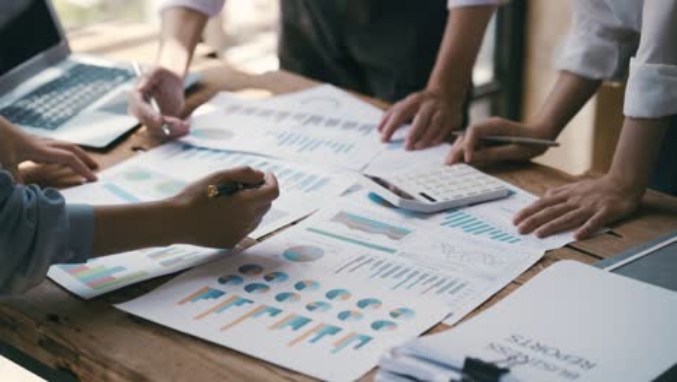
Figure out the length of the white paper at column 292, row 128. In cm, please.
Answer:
Approximately 27 cm.
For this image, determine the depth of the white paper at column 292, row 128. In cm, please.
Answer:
Approximately 196 cm.
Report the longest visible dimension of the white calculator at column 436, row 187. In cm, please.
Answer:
Approximately 18 cm.
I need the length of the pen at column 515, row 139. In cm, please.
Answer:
Approximately 14 cm.
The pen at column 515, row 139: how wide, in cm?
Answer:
Approximately 1 cm.
